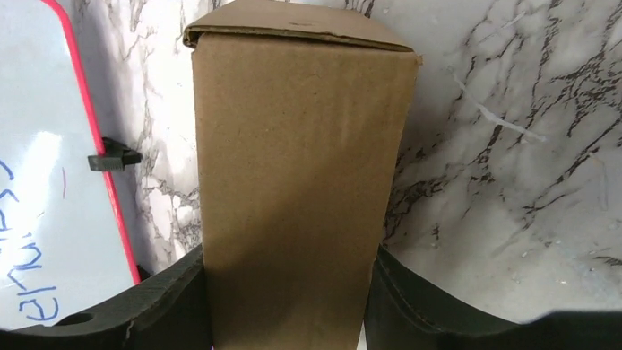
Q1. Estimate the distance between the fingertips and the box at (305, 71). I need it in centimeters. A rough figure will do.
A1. about 8 cm

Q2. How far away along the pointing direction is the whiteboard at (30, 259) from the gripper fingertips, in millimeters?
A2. about 108 mm

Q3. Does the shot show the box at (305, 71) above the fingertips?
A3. yes

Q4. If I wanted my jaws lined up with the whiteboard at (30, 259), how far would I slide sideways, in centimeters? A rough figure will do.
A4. left: 26 cm

